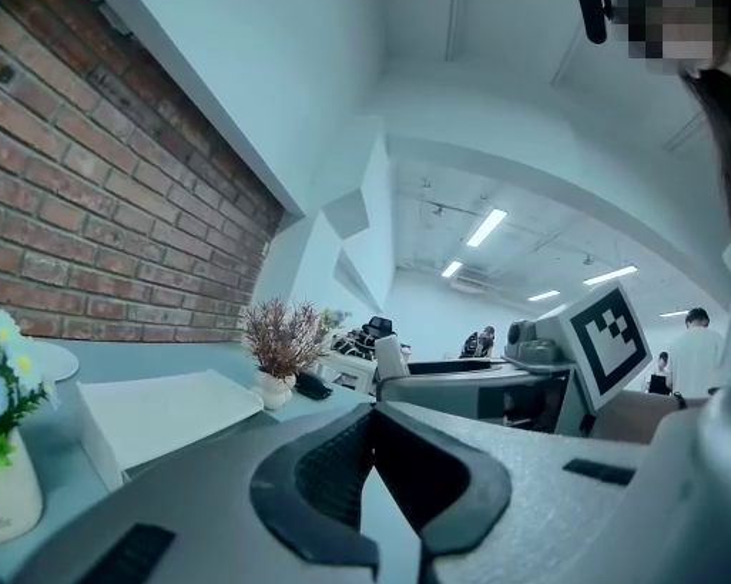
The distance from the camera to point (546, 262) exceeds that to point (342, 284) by 1.1 m.
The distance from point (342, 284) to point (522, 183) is 1.9 m.
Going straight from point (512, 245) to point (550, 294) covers 2.5 m.
